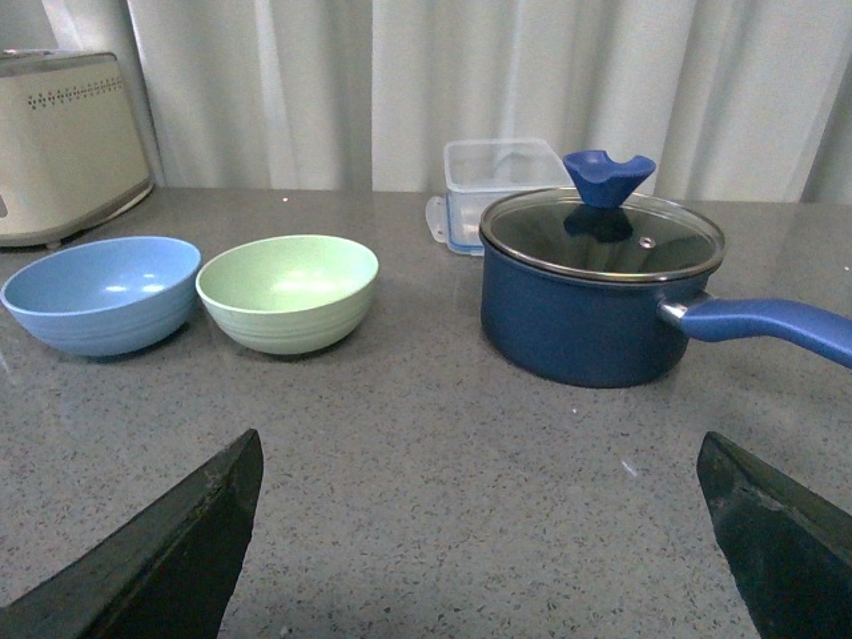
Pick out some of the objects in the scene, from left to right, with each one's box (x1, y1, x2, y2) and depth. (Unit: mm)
- blue bowl: [0, 237, 201, 357]; 458 mm
- beige toaster: [0, 51, 153, 246]; 584 mm
- green bowl: [196, 236, 378, 355]; 457 mm
- clear plastic container: [443, 138, 572, 254]; 734 mm
- blue pot with lid: [479, 150, 852, 387]; 317 mm

